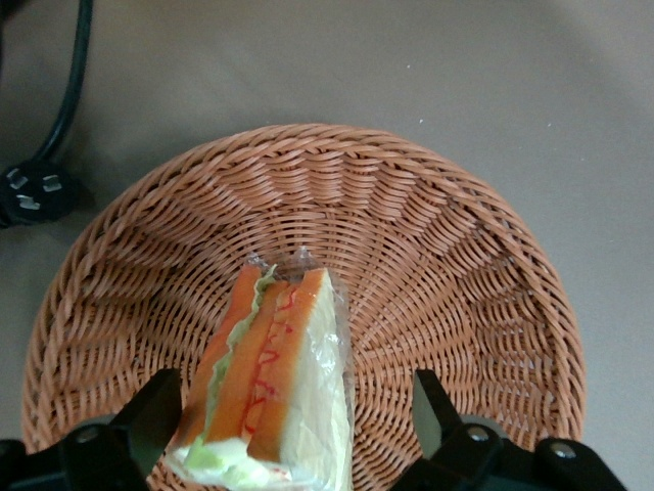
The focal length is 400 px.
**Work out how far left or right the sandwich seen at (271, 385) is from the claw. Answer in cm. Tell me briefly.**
My estimate is 0.9 cm left.

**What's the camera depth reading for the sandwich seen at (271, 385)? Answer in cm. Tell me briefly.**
Roughly 14.3 cm.

